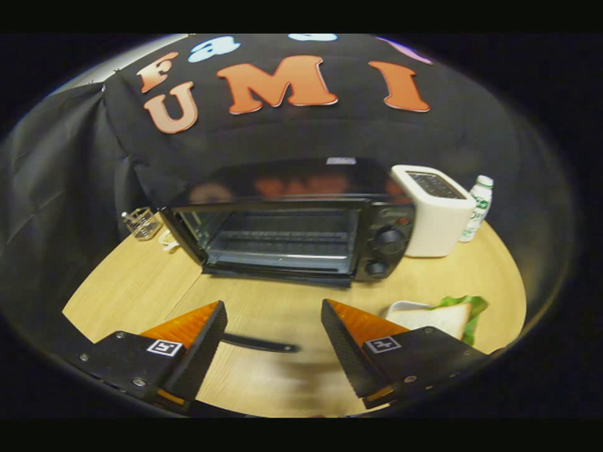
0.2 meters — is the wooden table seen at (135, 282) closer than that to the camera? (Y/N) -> N.
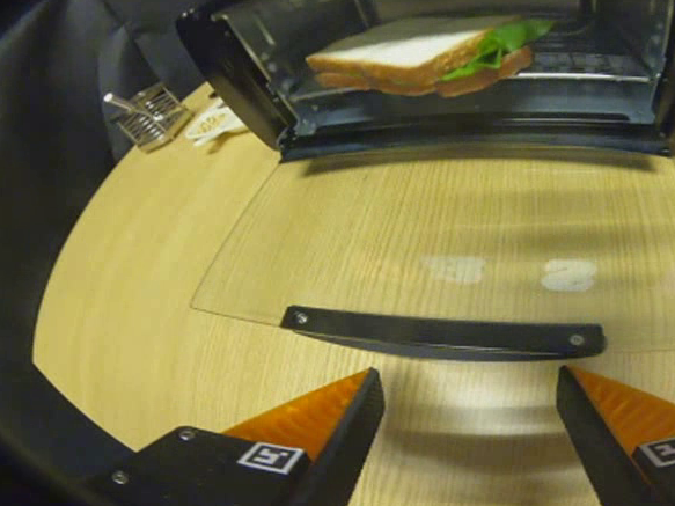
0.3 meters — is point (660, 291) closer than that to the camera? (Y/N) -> Y.
